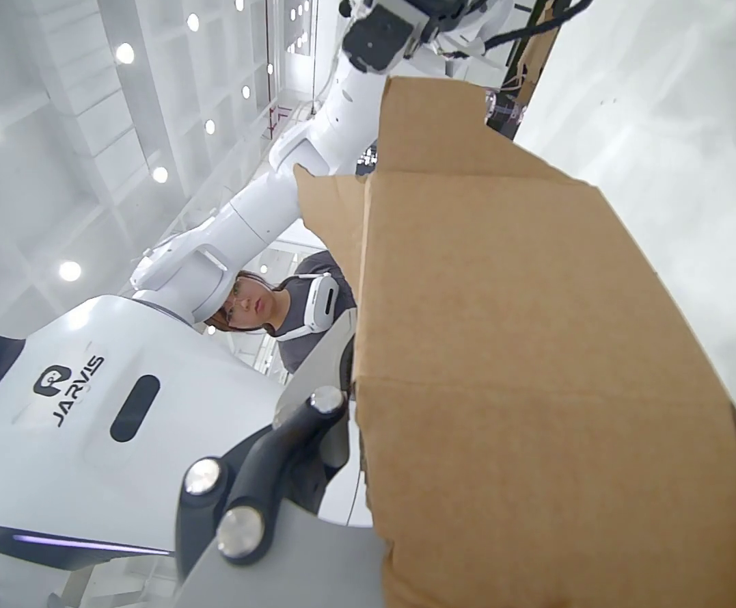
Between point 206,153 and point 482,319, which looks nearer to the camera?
point 482,319

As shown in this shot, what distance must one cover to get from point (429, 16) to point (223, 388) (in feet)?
1.295

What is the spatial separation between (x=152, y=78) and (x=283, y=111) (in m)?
2.855

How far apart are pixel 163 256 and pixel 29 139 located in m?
4.680

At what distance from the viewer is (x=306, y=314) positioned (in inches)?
35.03

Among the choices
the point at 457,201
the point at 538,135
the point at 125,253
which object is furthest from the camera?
the point at 125,253

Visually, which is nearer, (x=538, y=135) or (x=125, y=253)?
(x=538, y=135)

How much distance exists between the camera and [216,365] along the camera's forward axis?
0.403 metres

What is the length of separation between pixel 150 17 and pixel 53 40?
1.321m

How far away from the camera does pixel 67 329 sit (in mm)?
355

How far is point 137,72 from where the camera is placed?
4.027 meters

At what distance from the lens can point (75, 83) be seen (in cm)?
343.5

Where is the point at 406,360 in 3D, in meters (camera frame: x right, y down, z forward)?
(0.007, 0.011, 0.065)

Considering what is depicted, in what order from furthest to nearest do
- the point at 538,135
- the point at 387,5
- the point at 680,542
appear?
the point at 538,135 > the point at 387,5 > the point at 680,542

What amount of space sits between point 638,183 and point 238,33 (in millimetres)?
7220

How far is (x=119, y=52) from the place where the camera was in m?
3.722

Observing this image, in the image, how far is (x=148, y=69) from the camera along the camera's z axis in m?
4.126

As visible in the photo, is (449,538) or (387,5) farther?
(387,5)

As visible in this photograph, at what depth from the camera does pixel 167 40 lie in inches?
166.17

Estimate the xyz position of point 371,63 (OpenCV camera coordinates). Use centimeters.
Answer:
(0.1, -10.0, 13.2)

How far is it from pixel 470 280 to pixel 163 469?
0.378 meters

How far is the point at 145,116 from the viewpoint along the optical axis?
436.3 centimetres

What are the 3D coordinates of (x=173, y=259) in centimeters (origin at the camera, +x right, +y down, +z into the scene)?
(-28.8, -6.7, 48.2)
